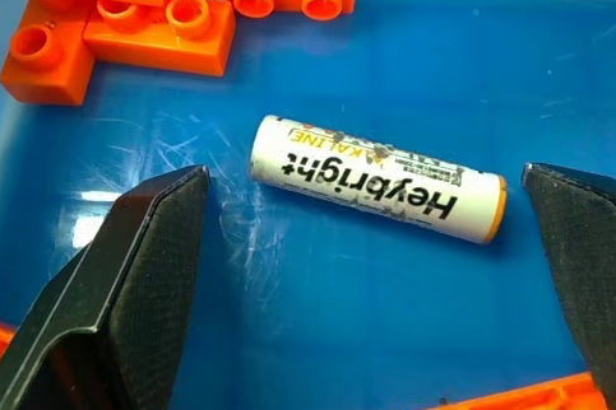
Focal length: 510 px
the battery length estimate (centimeters): 5
